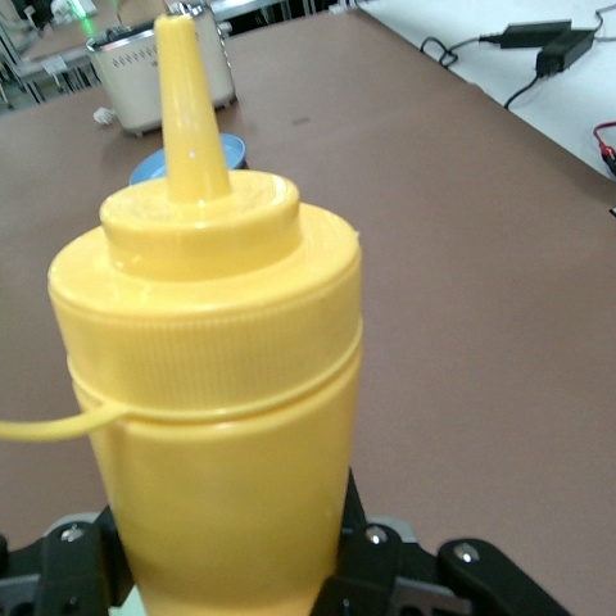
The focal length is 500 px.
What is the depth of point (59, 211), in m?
0.85
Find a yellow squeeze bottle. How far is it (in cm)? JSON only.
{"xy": [207, 304], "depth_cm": 7.1}
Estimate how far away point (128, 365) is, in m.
0.07
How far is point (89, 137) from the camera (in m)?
1.09
